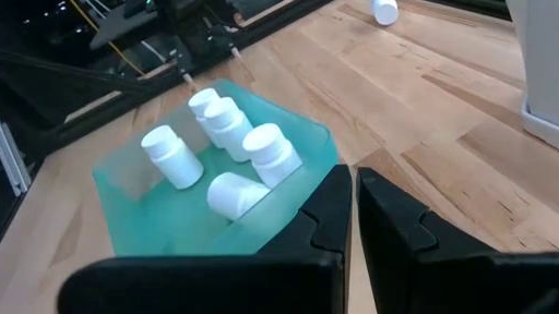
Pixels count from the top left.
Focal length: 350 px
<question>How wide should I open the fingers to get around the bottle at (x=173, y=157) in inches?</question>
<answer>1.5in</answer>
